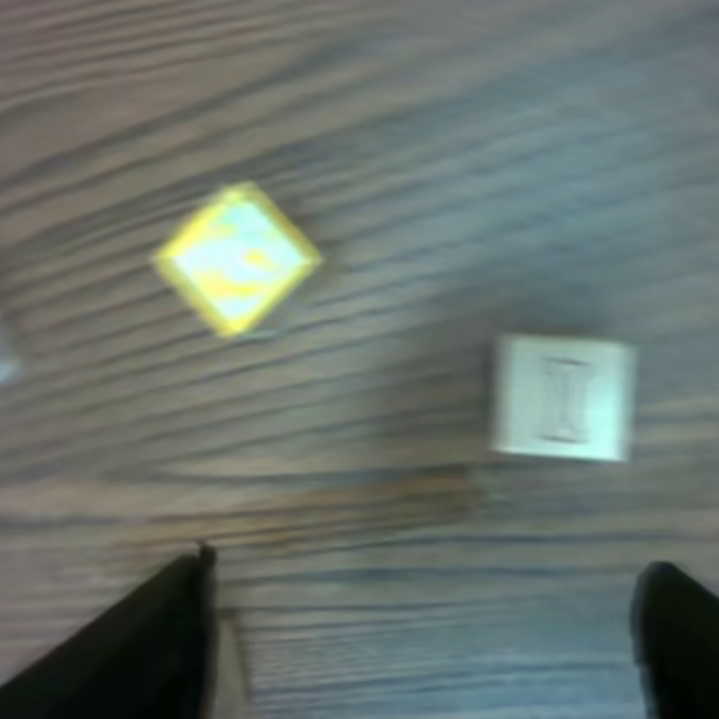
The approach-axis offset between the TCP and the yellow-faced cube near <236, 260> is nine centimetres.
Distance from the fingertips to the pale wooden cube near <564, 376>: eight centimetres.
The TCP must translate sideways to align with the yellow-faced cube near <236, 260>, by five centimetres to the left.
